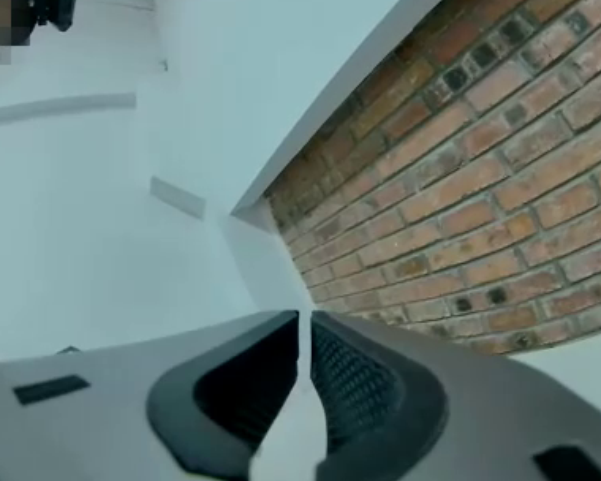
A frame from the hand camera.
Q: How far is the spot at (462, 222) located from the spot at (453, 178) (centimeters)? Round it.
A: 9 cm
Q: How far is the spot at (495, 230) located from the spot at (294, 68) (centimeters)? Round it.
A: 50 cm
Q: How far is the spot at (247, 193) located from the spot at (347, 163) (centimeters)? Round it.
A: 33 cm
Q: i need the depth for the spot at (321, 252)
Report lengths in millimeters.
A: 751 mm
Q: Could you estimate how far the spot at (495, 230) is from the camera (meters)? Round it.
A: 0.37 m
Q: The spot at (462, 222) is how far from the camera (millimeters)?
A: 412 mm
